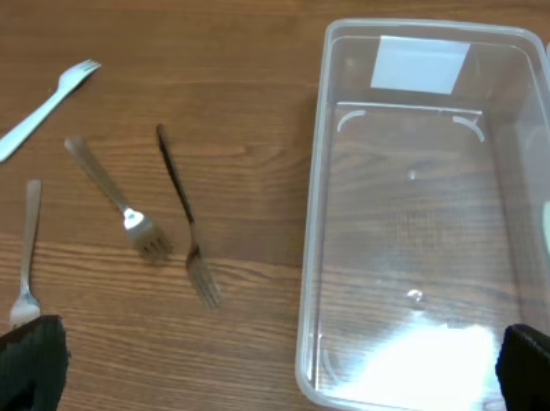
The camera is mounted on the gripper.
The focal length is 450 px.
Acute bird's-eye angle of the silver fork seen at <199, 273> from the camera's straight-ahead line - 17°
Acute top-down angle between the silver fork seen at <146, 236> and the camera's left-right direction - 52°
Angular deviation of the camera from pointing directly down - 30°
